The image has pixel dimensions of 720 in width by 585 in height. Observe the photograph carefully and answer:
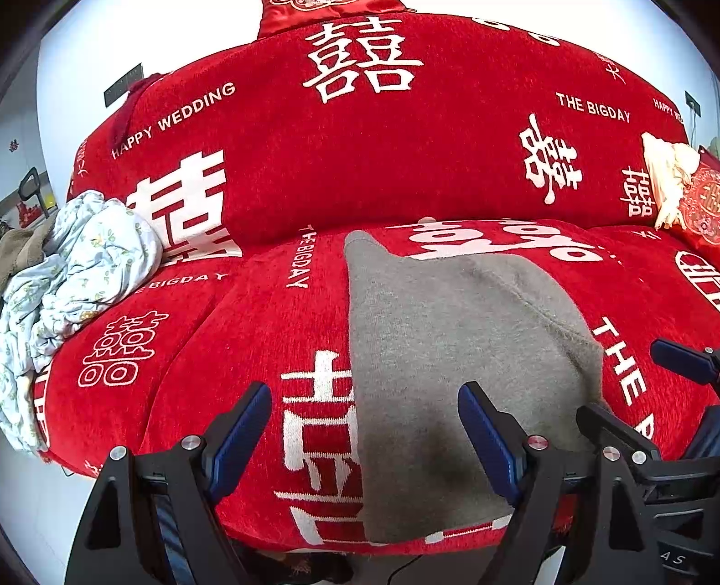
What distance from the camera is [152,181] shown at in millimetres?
557

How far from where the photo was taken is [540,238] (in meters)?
0.45

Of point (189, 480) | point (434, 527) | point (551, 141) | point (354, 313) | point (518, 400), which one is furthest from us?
point (551, 141)

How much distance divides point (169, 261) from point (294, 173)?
0.42m

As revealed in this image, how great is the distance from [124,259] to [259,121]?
44.0 cm

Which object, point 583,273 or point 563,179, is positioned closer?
point 583,273

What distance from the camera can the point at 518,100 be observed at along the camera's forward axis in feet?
1.49

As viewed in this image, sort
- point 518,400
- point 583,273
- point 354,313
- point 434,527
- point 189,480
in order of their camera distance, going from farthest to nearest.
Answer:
point 583,273, point 354,313, point 518,400, point 434,527, point 189,480

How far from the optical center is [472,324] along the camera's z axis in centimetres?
21.1

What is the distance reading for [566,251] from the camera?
0.39 metres

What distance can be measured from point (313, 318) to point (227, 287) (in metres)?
0.28

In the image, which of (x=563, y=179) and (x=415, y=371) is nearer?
(x=415, y=371)

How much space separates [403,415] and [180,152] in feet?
2.46

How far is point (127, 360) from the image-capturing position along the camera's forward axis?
312mm

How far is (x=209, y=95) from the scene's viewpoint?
0.49 meters

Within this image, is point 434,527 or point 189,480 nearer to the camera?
point 189,480

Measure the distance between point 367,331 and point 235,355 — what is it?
16.9 centimetres

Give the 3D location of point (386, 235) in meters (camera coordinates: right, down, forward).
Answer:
(0.050, -0.109, 0.530)

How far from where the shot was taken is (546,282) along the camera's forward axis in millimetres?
232

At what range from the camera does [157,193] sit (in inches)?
22.16

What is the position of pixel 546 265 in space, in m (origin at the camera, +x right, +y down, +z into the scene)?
(0.278, -0.045, 0.352)

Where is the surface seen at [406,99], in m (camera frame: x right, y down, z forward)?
(0.093, -0.397, 0.471)

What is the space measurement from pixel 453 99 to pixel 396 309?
51.0 cm
